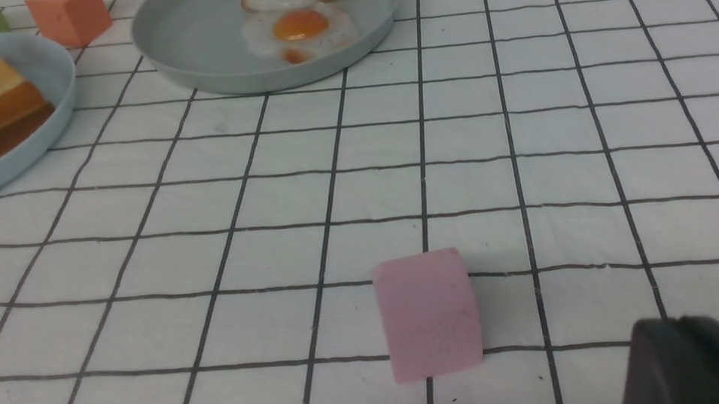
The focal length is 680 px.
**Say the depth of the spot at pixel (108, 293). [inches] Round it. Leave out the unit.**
13

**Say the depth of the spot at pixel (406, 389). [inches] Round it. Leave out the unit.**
10

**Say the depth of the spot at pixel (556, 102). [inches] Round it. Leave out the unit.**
15

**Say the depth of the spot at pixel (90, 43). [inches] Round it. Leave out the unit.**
20

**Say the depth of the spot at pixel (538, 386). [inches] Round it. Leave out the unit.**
10

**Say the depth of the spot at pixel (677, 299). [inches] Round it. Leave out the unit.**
11

